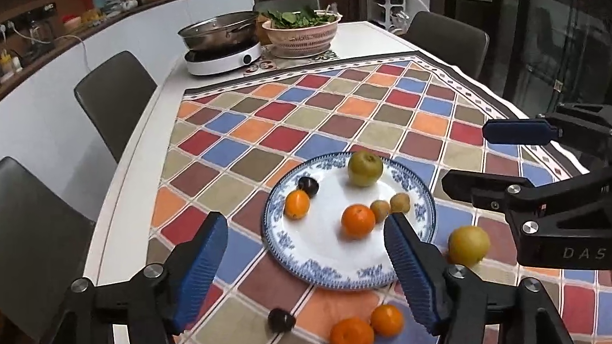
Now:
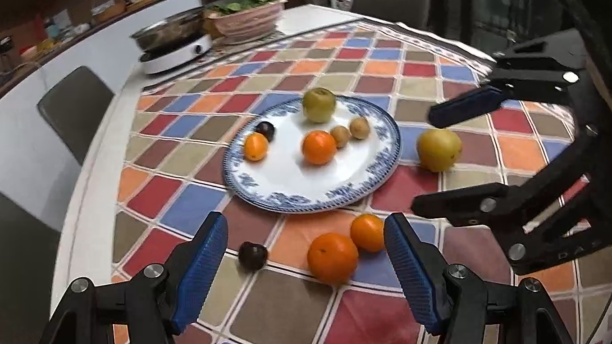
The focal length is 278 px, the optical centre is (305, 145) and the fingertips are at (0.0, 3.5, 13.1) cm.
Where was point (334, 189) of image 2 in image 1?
[365, 269]
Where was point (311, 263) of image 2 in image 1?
[332, 334]
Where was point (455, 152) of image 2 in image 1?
[482, 255]
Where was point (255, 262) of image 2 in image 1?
[283, 326]
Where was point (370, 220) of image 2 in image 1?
[390, 310]
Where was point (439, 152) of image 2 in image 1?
[467, 254]
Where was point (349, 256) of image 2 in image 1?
[366, 334]
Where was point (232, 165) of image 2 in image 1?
[272, 219]
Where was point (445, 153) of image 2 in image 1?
[473, 255]
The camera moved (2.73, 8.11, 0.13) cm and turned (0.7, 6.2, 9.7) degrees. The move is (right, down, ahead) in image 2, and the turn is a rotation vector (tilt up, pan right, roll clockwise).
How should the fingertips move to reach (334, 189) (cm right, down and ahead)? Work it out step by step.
Same point in image 1: (365, 269)
Lens distortion: too large to triangulate
Depth by eye ≈ 27.5 cm
Right of the camera ≈ 2.8 cm
Down from the camera ≈ 4.5 cm
From the fingertips = (right, down, depth) − fingertips = (2.8, 4.5, 27.5) − (0.0, 3.5, 13.1) = (2.8, 1.0, 14.4) cm
Is that point where the fingertips would close? no
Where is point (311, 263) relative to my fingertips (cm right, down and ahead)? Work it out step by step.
Same point in image 1: (332, 334)
Lens distortion: too large to triangulate
Depth by eye ≈ 19.8 cm
Right of the camera ≈ 0.4 cm
Down from the camera ≈ 9.0 cm
From the fingertips = (right, down, depth) − fingertips = (0.4, 9.0, 19.8) − (0.0, 3.5, 13.1) = (0.4, 5.5, 6.7) cm
Is that point where the fingertips would close? no
